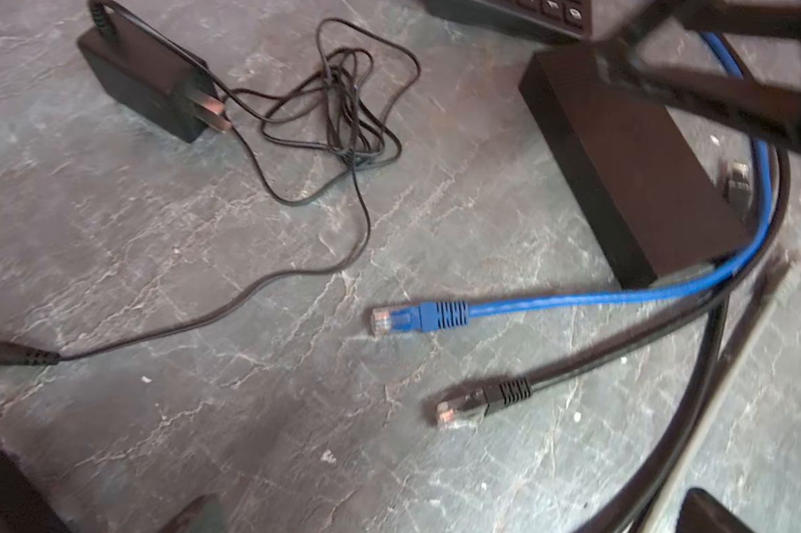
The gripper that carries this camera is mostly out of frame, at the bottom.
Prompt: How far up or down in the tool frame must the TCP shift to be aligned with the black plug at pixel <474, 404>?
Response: Down: 0.054 meters

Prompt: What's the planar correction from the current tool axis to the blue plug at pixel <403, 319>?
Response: Left: 0.019 meters, down: 0.029 meters

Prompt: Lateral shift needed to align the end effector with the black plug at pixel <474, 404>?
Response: Right: 0.012 meters

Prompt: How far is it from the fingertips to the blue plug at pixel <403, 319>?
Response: 0.118 meters

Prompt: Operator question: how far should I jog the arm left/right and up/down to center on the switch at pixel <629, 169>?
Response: Right: 0.099 meters, up: 0.016 meters

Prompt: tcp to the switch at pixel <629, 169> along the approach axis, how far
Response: 0.177 meters

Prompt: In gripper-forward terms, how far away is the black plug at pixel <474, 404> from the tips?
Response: 0.089 meters

